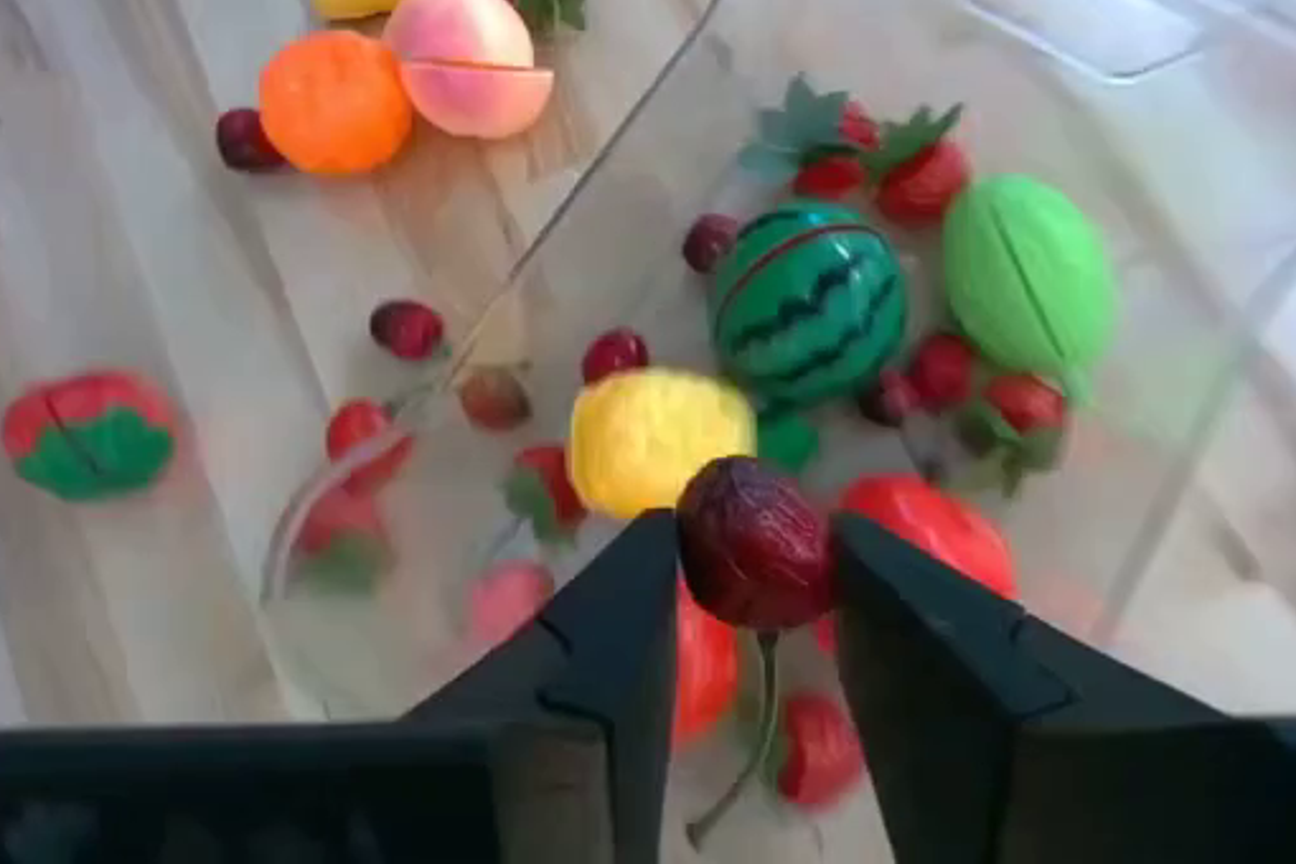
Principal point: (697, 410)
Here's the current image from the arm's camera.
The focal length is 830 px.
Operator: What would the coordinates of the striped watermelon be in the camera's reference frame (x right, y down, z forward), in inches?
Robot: (1.3, -1.0, 9.2)
